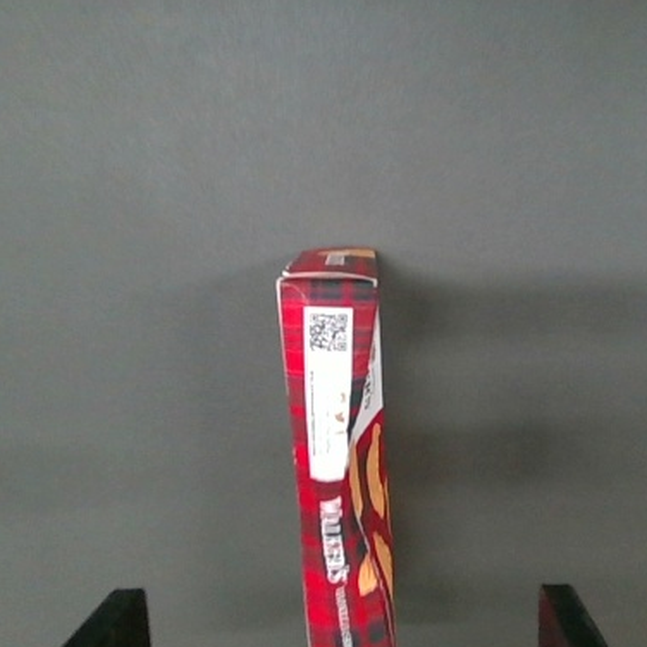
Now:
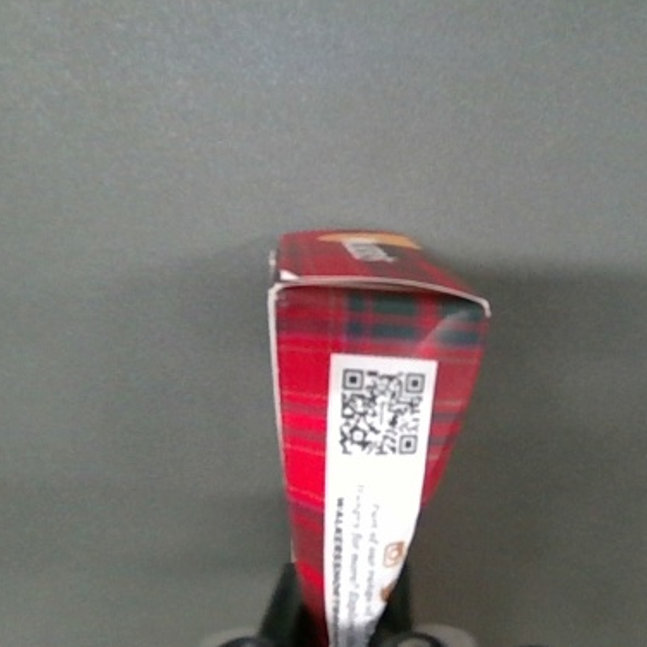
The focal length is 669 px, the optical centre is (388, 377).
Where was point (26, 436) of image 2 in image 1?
[158, 381]
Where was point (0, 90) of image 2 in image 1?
[143, 180]
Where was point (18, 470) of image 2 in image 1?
[153, 403]
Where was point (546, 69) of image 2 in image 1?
[452, 147]
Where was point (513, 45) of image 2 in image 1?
[432, 135]
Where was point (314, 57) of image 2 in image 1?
[318, 150]
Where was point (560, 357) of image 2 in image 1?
[477, 315]
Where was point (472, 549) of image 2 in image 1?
[434, 441]
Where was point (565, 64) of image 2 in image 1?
[463, 144]
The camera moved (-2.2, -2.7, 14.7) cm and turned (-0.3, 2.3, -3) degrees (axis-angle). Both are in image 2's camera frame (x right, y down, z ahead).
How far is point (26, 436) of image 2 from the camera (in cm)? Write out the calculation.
Same point in image 1: (158, 381)
Lens distortion: small
With the camera's turn undone = (158, 381) rotated by (0.3, -2.3, 3) degrees = (128, 365)
Shift in x = 128 - 26 = 102 px
Pixels from centre = 128 - 388 = -260 px
Depth = (focal length · move right - pixels from centre · move ahead) / shift = (669 · (-2.2) - (-260) · 14.7) / 102 = (-1471.8 - (-3822)) / 102 = 2350.2 / 102 = 23.0 cm
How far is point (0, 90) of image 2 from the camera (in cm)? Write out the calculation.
Same point in image 1: (143, 180)
Lens distortion: small
With the camera's turn undone = (143, 180) rotated by (0.3, -2.3, 3) degrees = (123, 160)
Shift in x = 123 - 0 = 123 px
Pixels from centre = 123 - 388 = -265 px
Depth = (focal length · move right - pixels from centre · move ahead) / shift = (669 · (-2.2) - (-265) · 14.7) / 123 = (-1471.8 - (-3895.5)) / 123 = 2423.7 / 123 = 19.7 cm
